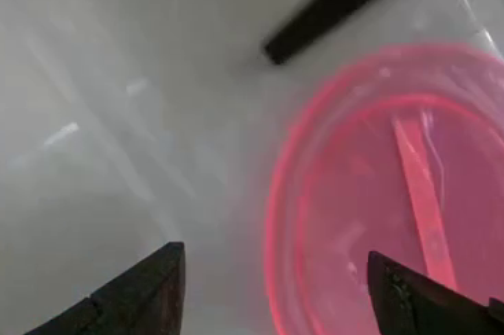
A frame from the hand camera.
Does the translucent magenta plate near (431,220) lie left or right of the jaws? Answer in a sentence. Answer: The translucent magenta plate near (431,220) is positioned to the gripper's right.
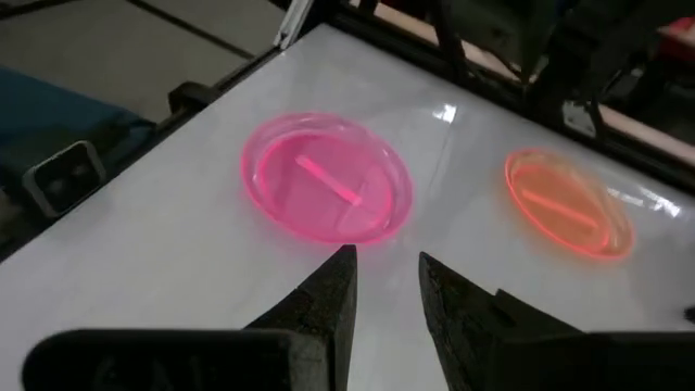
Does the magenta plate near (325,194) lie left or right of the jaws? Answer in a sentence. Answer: The magenta plate near (325,194) is positioned to the gripper's left.
